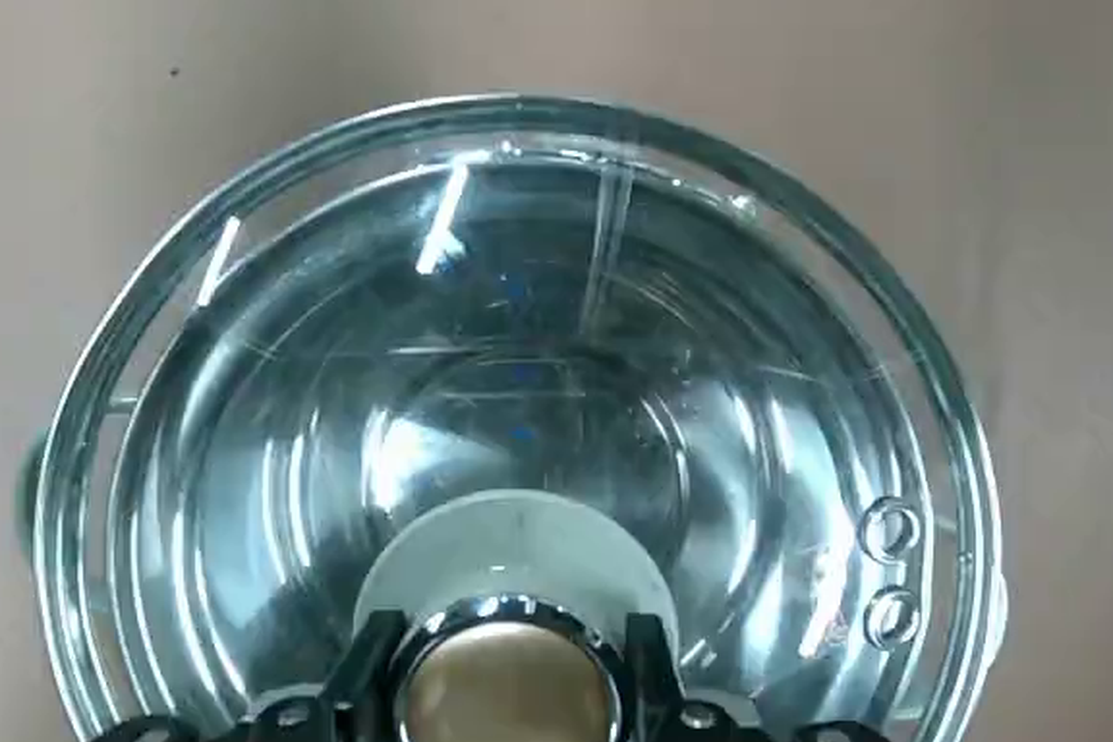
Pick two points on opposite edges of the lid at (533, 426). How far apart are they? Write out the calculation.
Physical size ~ 22.2 cm
Opposite edges: (61, 408), (984, 444)
Size in the image = sqrt((984 - 61)**2 + (444 - 408)**2) = 924 px
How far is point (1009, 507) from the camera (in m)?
0.360
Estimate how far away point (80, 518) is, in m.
0.187
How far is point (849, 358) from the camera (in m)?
0.196
